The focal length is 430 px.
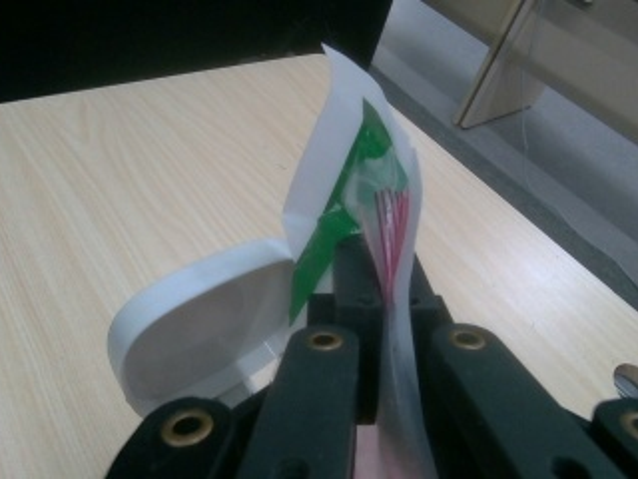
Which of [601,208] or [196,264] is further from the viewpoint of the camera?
[601,208]

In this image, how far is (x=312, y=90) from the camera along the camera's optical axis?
1.780 ft

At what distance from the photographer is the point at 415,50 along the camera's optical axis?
2099 mm

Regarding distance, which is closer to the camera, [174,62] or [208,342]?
[208,342]

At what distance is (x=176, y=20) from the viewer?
1.889ft

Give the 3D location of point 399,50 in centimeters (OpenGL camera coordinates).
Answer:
(38.9, 90.5, -206.7)

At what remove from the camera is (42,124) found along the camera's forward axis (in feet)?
1.36

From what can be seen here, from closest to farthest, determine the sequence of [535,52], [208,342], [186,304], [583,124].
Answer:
[186,304] < [208,342] < [535,52] < [583,124]

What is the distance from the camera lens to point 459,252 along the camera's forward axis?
1.365 ft

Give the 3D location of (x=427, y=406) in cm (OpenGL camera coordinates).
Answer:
(1.8, -2.8, -7.2)

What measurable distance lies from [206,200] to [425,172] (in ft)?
0.80

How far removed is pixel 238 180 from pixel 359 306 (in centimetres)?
35.3

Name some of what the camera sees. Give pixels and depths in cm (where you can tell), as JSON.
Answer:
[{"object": "white tub", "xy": [196, 330], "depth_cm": 14.4}, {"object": "bag", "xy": [375, 200]}]

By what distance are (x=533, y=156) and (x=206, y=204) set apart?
1646 millimetres

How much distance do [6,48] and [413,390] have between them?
59.3cm

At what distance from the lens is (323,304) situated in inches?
3.44

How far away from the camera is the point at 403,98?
1784mm

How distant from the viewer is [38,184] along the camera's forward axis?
0.37 m
